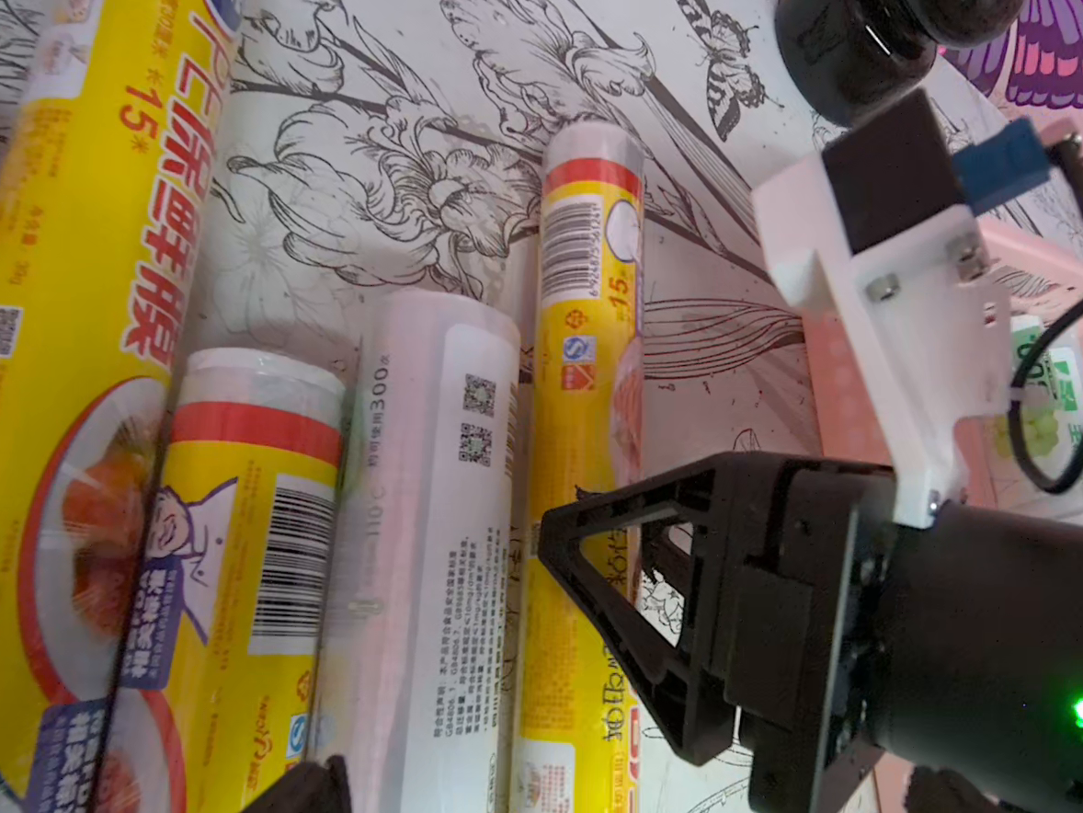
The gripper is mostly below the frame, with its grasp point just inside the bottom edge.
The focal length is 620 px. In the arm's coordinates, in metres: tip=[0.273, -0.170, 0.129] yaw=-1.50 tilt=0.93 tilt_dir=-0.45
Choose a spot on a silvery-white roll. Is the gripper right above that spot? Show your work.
Silvery-white roll: at (425, 531)
Where the gripper would land: (465, 746)
Error right in the picture ~ -0.016 m
Error up in the picture ~ 0.048 m
Picture right, in the arm's axes = (cos(yaw), sin(yaw)) = (cos(-1.50), sin(-1.50)) = (0.071, -0.997)
Picture up, in the arm's axes = (-sin(yaw), cos(yaw)) = (0.997, 0.071)
Move = error right * picture right + error up * picture up = -0.016 * (0.071, -0.997) + 0.048 * (0.997, 0.071) = (0.047, 0.019) m
Goal = tip + move = (0.273, -0.170) + (0.047, 0.019) = (0.320, -0.151) m
Distance to move = sqrt(0.047**2 + 0.019**2) = 0.051 m
Lined up (within 0.02 m)? 0.051 >= 0.02, so no
